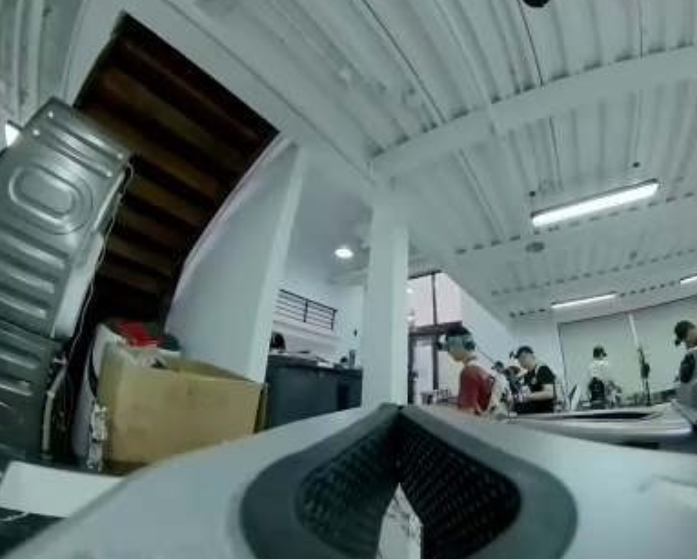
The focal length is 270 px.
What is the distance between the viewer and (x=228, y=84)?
134.6 cm

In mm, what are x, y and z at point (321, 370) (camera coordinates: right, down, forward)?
(-177, 566, 1680)

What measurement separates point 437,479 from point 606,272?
5.21 meters

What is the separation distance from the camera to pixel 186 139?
5.296 feet

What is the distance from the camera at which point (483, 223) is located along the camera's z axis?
2695 millimetres

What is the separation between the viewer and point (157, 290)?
230.4cm

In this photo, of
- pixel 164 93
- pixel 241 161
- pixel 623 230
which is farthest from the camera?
pixel 623 230

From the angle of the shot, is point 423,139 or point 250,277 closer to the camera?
point 250,277

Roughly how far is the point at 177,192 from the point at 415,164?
1.80 m

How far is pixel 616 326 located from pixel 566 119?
425.8cm

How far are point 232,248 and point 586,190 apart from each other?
10.179ft

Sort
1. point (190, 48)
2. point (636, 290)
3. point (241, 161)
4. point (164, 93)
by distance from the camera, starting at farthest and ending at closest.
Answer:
point (636, 290), point (241, 161), point (164, 93), point (190, 48)

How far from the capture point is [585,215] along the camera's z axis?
7.559 ft

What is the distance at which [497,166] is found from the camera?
1.96 meters

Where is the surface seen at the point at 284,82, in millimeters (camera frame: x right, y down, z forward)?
(-405, -1141, 1407)

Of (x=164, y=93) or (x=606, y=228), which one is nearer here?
(x=164, y=93)

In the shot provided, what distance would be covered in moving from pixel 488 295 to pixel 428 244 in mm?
2106

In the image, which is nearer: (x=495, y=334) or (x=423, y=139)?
(x=423, y=139)

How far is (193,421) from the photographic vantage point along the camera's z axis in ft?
2.70

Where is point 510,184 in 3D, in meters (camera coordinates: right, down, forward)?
(1.436, -0.862, 2.117)

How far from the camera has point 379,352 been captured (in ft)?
5.86

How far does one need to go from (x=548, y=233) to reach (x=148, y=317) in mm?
4243

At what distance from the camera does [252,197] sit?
2.01m
